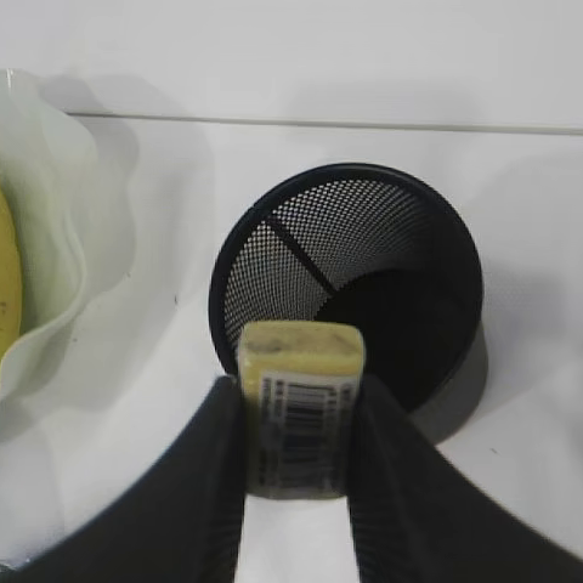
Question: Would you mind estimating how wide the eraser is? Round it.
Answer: That'd be about 2 centimetres.

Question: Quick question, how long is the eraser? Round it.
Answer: Roughly 3 centimetres.

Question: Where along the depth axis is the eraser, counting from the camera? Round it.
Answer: That's 10 centimetres.

